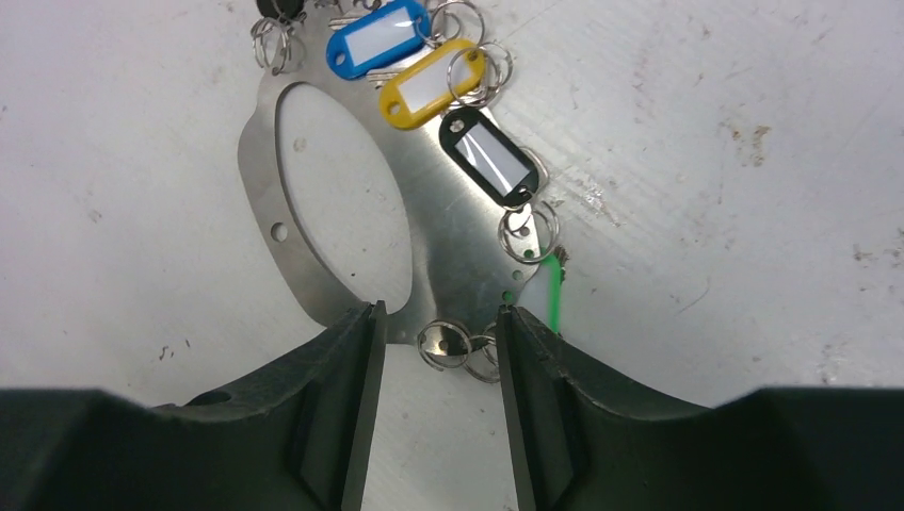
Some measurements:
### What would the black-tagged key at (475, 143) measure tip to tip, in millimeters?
49 mm

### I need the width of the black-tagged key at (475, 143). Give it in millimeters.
22 mm

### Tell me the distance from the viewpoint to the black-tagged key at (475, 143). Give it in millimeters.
194 mm

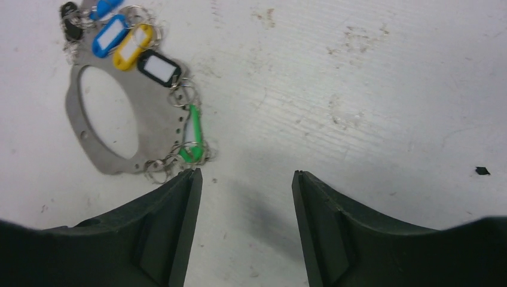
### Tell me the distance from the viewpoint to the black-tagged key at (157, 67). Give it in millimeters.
221 mm

